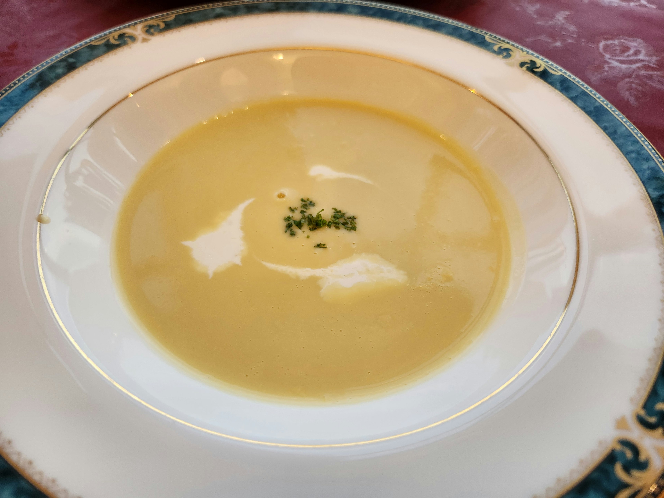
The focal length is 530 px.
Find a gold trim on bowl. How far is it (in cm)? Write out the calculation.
Pixel: (286, 445)
Edges: (39, 273), (573, 281)
Apparent span = √((573 - 39)² + (281 - 273)²) = 534 px
Actual span ≈ 14.1 cm
Distance = focal length · actual span / apparent span = 530 · 14.1 / 534 = 14.0 cm
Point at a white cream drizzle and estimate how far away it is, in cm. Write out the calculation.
Pixel: (348, 275)
Edges: (263, 264), (407, 275)
Apparent span = √((407 - 263)² + (275 - 264)²) = 144 px
Actual span ≈ 5.1 cm
Distance = focal length · actual span / apparent span = 530 · 5.1 / 144 = 18.8 cm
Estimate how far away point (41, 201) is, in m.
0.164
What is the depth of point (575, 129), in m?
0.178
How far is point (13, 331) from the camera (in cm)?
13.7
